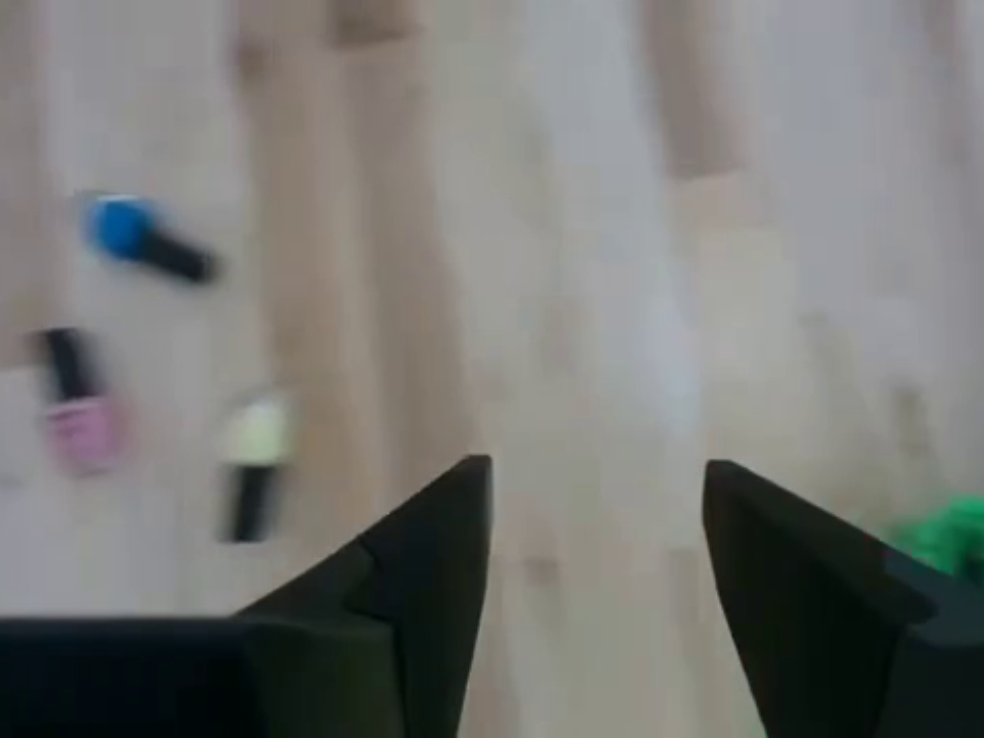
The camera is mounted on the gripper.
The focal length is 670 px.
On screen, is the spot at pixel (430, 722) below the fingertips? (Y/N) Y.
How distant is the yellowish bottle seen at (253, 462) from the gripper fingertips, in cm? I estimate 20.6 cm.
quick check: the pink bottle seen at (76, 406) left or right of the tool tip Left, no doubt.
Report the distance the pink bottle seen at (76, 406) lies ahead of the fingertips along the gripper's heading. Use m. It's 0.158 m.
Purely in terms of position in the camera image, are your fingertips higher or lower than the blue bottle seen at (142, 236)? The fingertips are lower in the camera image.
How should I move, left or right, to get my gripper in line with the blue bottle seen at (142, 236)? I'd say left.
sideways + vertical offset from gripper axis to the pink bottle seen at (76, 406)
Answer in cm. In the gripper frame, pointing the fingers straight at the pink bottle seen at (76, 406) calls for a shift of 20.4 cm to the left and 5.5 cm down.
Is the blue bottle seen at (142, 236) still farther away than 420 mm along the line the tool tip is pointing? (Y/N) N
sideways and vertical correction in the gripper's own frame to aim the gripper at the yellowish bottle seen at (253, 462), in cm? Move the gripper 12.7 cm to the left and 7.3 cm down.
